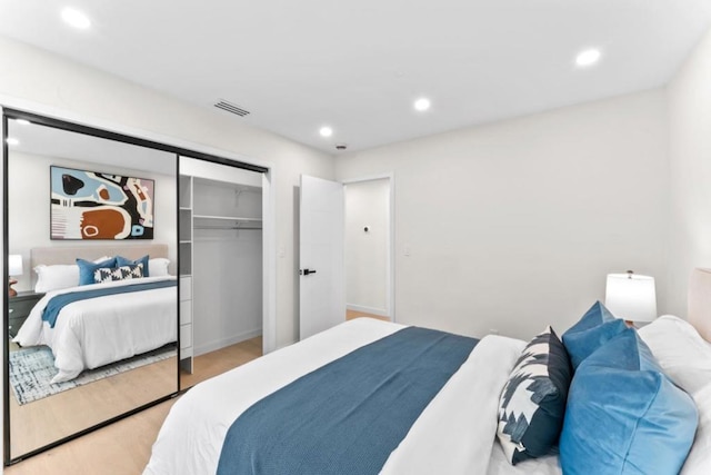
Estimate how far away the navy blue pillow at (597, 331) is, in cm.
133.8
